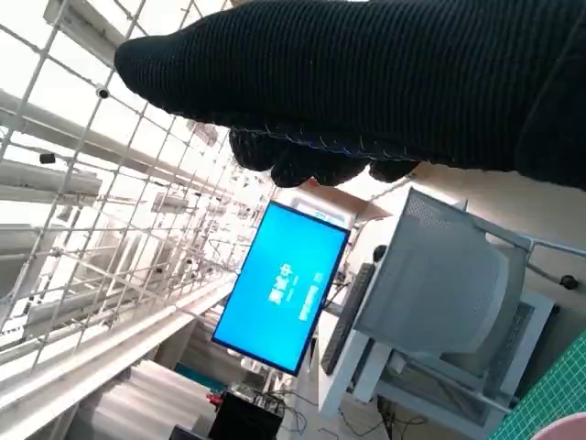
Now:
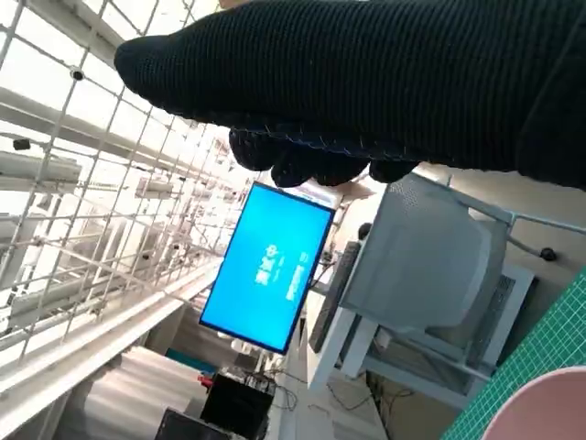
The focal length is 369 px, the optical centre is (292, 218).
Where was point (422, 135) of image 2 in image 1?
on the gripper
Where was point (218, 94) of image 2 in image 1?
on the gripper
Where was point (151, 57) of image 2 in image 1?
on the gripper
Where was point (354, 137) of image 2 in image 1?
on the gripper
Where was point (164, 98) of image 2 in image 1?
on the gripper
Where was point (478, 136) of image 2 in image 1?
on the gripper
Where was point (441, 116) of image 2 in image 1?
on the gripper
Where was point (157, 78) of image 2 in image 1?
on the gripper
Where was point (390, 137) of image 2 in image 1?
on the gripper
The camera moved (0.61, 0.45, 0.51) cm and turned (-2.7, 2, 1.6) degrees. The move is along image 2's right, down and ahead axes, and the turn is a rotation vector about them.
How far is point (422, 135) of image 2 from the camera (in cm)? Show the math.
Same point in image 1: it moves with the camera, so can't triangulate
Estimated depth ≈ 6.0 cm
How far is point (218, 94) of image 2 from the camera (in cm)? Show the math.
Same point in image 1: it moves with the camera, so can't triangulate
Estimated depth ≈ 7.1 cm
